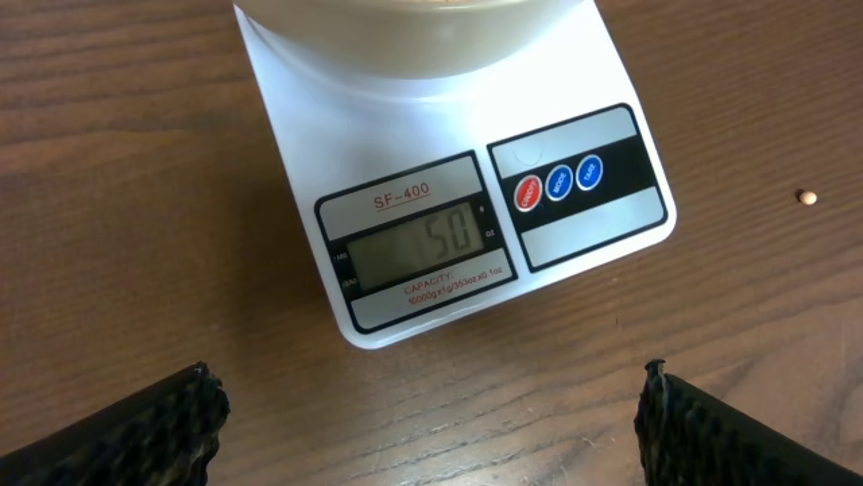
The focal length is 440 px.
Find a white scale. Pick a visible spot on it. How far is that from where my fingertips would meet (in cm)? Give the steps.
Where the fingertips would meet: at (430, 398), depth ≈ 9.5 cm
White scale: at (478, 177), depth ≈ 17.5 cm
Forward = object depth − fingertip depth = 17.5 − 9.5 = 8.0 cm
Right of the fingertips ≈ 1.8 cm
Down from the fingertips ≈ -6.0 cm
Straight-line distance = √(forward² + right² + down²) = √(8.0² + 1.8² + (-6.0)²) = 10.2 cm
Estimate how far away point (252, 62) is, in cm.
17.2
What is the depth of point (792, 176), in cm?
21.2
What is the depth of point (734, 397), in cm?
19.1
